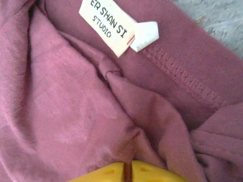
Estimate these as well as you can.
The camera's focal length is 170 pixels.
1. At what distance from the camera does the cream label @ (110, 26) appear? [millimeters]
87 millimeters.
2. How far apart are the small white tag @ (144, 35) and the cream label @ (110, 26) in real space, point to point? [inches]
0.8 inches.
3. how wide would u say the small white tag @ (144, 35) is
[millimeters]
11 millimeters.
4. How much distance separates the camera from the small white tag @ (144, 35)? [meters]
0.076 meters.
